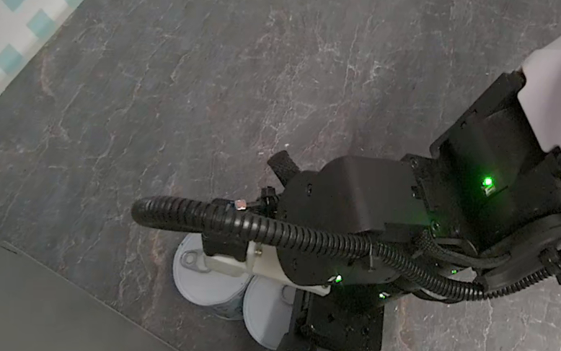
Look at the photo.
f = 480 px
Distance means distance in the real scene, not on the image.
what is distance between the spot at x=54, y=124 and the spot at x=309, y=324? 44.6cm
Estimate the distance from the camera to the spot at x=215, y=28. 66.5cm
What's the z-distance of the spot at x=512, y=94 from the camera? 23.2cm
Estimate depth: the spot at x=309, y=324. 33.7cm
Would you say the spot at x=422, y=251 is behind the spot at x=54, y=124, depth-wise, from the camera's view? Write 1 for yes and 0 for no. 0
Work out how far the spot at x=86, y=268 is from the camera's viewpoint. 55.4cm
